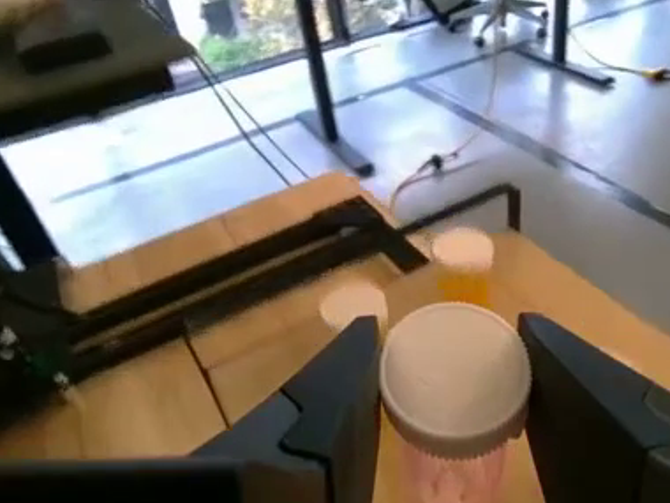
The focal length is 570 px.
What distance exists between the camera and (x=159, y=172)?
281.0 cm

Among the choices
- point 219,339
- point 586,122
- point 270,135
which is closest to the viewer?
point 219,339

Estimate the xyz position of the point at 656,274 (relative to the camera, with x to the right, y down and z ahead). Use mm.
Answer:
(997, 72, 1669)

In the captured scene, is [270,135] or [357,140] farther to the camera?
[270,135]

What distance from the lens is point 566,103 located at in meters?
2.674

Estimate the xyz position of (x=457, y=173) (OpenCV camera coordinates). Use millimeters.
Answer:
(515, -324, 2342)

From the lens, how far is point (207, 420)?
18.47 inches

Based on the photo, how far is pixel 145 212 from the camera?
8.262 feet

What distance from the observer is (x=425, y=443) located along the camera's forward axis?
0.290ft

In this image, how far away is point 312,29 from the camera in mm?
2403

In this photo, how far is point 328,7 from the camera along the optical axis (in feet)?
12.028

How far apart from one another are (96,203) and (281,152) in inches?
33.35

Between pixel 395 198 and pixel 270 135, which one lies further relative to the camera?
pixel 270 135

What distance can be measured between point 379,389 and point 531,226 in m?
2.019

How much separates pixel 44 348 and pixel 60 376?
0.037 meters

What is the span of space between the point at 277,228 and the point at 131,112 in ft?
10.421

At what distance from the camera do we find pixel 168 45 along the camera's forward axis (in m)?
0.854

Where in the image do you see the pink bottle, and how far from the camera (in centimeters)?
[452,413], 8.8 centimeters
